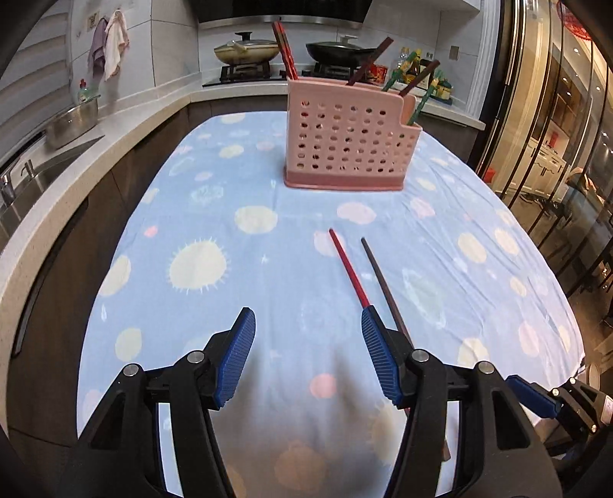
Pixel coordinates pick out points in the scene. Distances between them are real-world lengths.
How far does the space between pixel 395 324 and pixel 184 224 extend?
24.8cm

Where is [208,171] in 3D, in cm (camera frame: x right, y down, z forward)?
(-15.4, -12.2, 33.3)

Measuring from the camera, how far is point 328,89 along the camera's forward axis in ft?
0.71

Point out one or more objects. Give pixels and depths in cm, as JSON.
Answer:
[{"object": "cloth", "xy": [230, 192], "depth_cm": 29.7}, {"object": "dotted blue tablecloth", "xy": [238, 276], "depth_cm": 21.0}, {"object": "pink holder", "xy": [351, 142], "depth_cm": 27.0}]

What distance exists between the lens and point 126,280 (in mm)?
191

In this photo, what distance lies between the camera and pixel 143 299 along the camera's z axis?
0.18 metres

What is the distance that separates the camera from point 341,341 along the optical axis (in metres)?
0.18

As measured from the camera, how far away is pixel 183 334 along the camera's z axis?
16.6 centimetres

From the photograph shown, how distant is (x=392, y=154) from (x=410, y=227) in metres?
0.10

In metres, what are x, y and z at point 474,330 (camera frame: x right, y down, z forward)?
(0.168, 0.082, 0.183)

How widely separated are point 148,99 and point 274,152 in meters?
0.71

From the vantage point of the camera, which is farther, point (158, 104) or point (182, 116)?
point (182, 116)

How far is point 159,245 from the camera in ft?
0.74

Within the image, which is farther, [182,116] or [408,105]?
[182,116]

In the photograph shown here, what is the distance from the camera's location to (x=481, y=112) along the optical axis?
2.607 ft

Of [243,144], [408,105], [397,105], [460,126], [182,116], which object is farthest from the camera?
[460,126]

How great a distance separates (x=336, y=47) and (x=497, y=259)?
3.260 ft

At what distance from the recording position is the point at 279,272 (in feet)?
0.71
